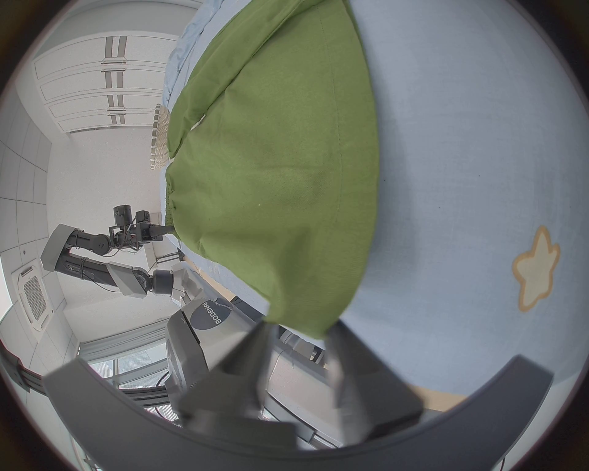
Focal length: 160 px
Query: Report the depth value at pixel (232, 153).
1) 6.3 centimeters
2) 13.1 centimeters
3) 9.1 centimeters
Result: 2
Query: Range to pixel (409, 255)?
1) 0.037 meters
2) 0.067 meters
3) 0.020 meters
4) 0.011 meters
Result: 2
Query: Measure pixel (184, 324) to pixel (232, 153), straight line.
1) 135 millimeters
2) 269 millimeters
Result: 2
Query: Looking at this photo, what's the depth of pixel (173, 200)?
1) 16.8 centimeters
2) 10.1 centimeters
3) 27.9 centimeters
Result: 3
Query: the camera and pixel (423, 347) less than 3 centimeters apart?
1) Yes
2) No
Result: 2
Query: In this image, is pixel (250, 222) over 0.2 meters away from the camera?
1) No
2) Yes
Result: 1
